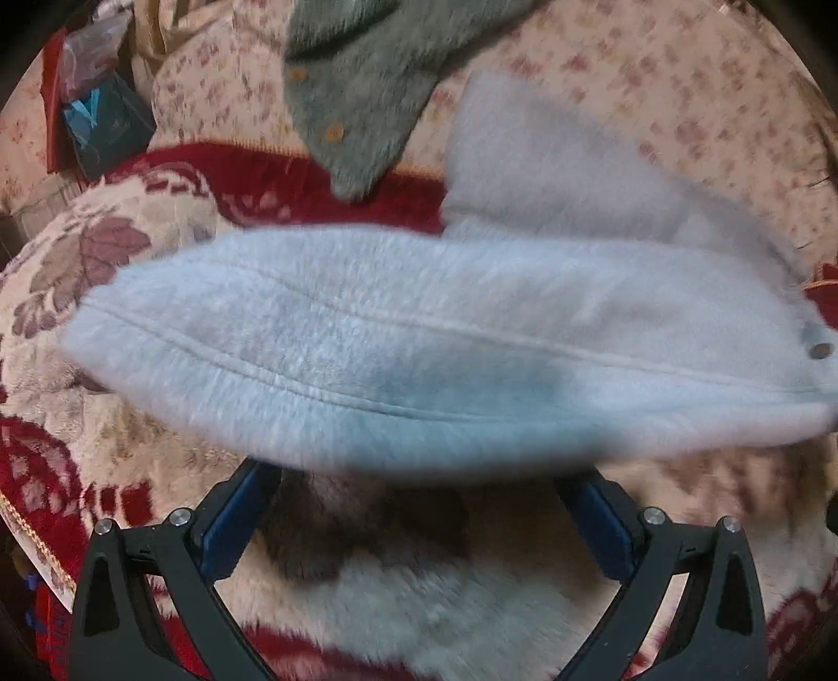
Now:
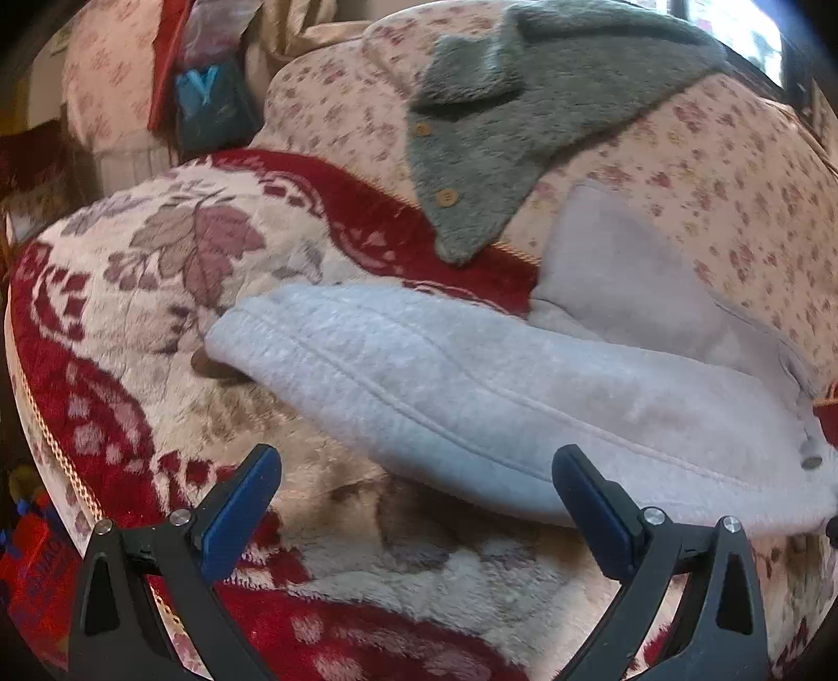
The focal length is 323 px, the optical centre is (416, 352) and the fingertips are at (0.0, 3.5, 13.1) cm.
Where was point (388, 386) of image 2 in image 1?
[204, 337]
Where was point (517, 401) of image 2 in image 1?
[402, 323]
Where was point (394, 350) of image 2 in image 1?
[211, 294]
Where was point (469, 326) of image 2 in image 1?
[325, 248]
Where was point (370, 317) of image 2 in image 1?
[187, 267]
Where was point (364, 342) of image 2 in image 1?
[175, 294]
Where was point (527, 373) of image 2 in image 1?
[412, 285]
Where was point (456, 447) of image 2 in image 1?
[305, 400]
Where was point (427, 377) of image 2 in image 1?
[257, 315]
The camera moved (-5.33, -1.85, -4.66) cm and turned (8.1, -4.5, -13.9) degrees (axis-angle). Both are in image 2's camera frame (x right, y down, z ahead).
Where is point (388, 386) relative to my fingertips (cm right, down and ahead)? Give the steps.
Match in image 1: (204, 337)
Lens distortion: too large to triangulate
Depth by eye ≈ 15.1 cm
Right of the camera = (x - centre x) · depth / focal length = (388 - 416) · 15.1 / 323 = -1.3 cm
Down from the camera = (y - centre y) · depth / focal length = (386 - 352) · 15.1 / 323 = 1.6 cm
Offset = (right, down, depth) - fingertips = (-1.3, 1.6, 15.1) - (0.0, 3.5, 13.1) = (-1.3, -1.9, 2.0) cm
Would closing now pinch that exact spot? no
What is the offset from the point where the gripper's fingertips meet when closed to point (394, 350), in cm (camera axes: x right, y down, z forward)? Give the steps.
Match in image 1: (211, 294)
Lens distortion: too large to triangulate
Depth by eye ≈ 16.0 cm
Right of the camera = (x - centre x) · depth / focal length = (394 - 416) · 16.0 / 323 = -1.1 cm
Down from the camera = (y - centre y) · depth / focal length = (350 - 352) · 16.0 / 323 = -0.1 cm
Offset = (right, down, depth) - fingertips = (-1.1, -0.1, 16.0) - (0.0, 3.5, 13.1) = (-1.1, -3.6, 2.9) cm
Would closing now pinch that exact spot? no
